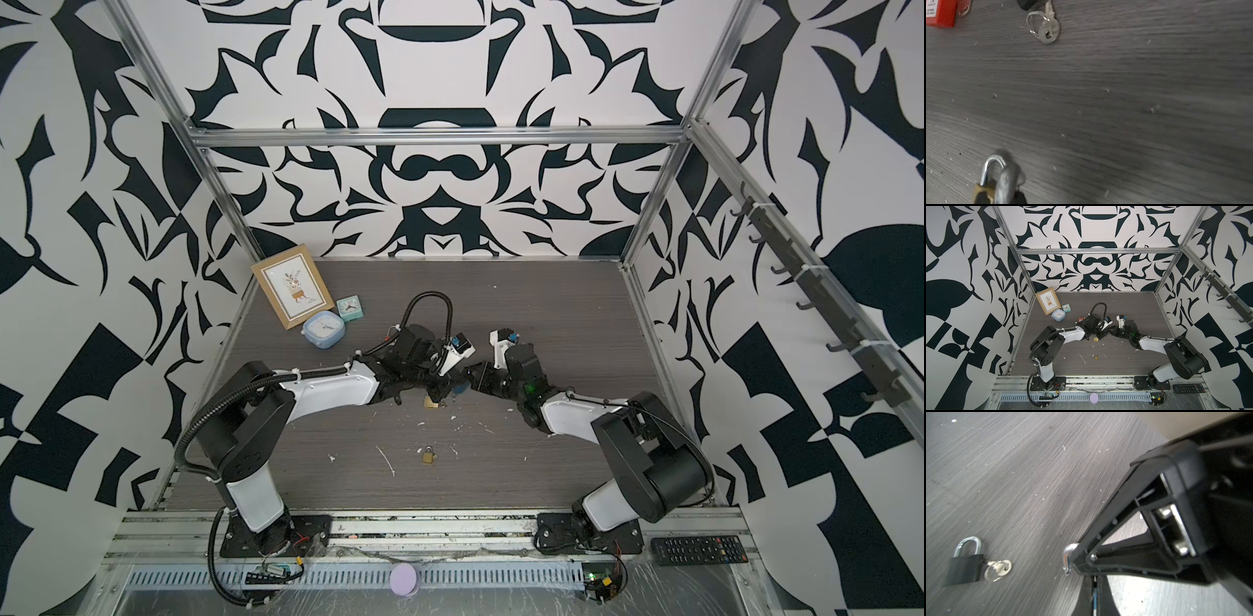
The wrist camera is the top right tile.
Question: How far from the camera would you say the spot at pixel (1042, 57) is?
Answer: 7.4 inches

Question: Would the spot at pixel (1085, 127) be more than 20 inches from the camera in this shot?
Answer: No

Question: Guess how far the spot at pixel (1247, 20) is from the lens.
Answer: 5.3 inches

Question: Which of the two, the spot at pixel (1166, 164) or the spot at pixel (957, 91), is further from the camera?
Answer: The spot at pixel (957, 91)

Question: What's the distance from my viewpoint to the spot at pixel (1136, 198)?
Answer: 6.1 inches

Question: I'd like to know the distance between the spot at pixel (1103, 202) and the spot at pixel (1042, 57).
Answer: 3.4 inches

